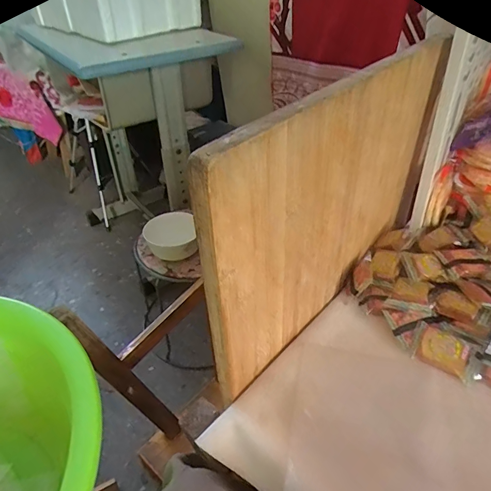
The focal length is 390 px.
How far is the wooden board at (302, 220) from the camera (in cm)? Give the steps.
Edge pixels: (449, 39), (227, 403)
Real span ≈ 47.8 cm
Span in the image = √((449 - 227)² + (403 - 39)²) = 426 px
Distance = focal length × real span / span in the image = 390 × 47.8 / 426 = 43.8 cm
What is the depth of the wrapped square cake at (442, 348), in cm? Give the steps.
Edge pixels: (414, 337), (481, 369)
Real span ≈ 8.3 cm
Span in the image = √((481 - 414)² + (369 - 337)²) = 74 px
Distance = focal length × real span / span in the image = 390 × 8.3 / 74 = 43.7 cm
